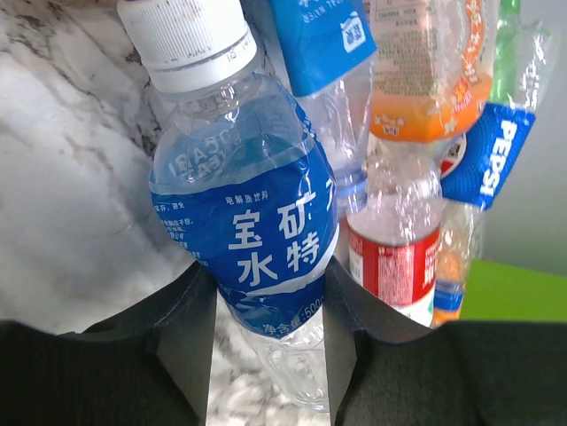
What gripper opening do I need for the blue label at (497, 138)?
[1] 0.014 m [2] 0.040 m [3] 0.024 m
2

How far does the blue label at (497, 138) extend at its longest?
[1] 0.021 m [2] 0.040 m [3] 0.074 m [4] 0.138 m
3

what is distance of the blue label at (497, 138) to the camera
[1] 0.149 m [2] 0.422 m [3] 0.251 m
3

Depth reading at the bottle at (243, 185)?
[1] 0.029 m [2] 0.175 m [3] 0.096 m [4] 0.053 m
3

